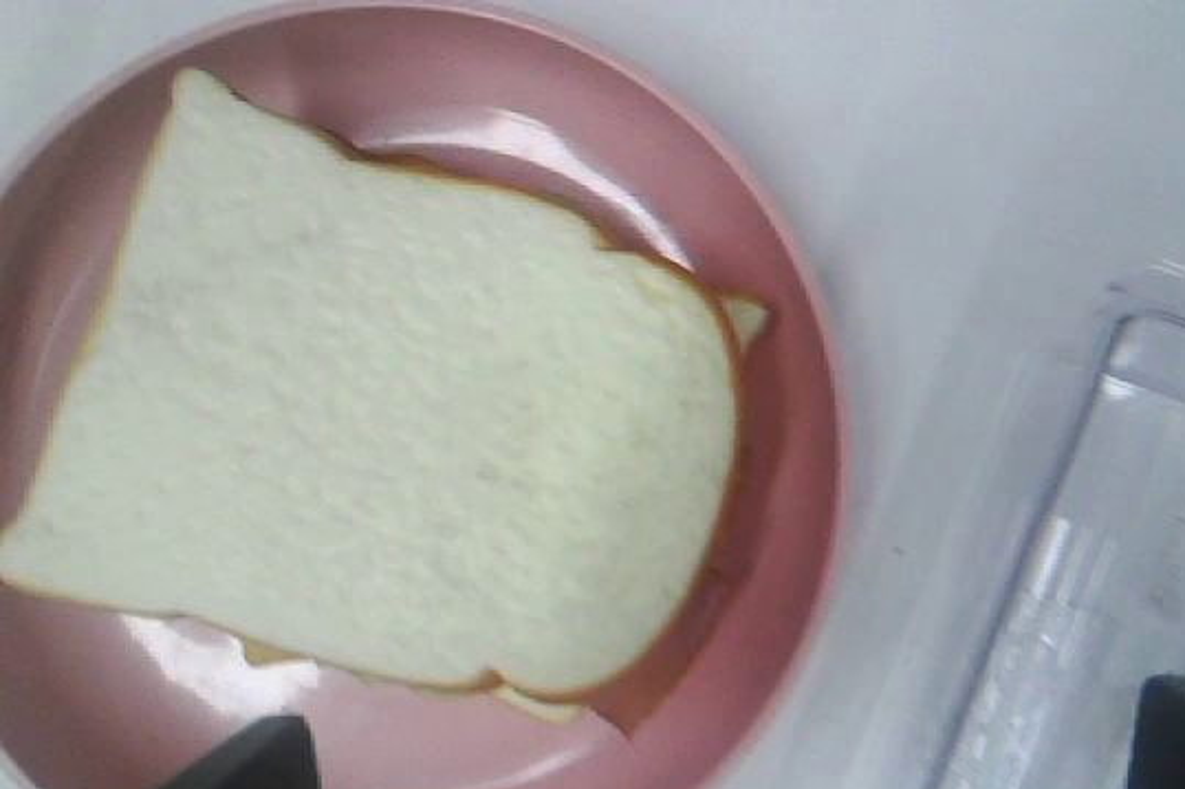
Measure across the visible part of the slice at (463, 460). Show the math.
Actual size ≈ 14.3 cm
Endpoints: (94, 324), (706, 551)
Size in the image = √((706 - 94)² + (551 - 324)²) = 653 px
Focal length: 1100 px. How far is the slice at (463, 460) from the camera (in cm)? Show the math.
Distance from the camera = focal length · actual size / size in the image = 1100 · 14.3 / 653 = 24.1 cm
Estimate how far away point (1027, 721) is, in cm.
28.0
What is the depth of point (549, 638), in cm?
24.6
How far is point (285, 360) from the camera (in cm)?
24.4
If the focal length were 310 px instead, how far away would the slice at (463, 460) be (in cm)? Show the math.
Distance from the camera = focal length · actual size / size in the image = 310 · 14.3 / 653 = 6.8 cm
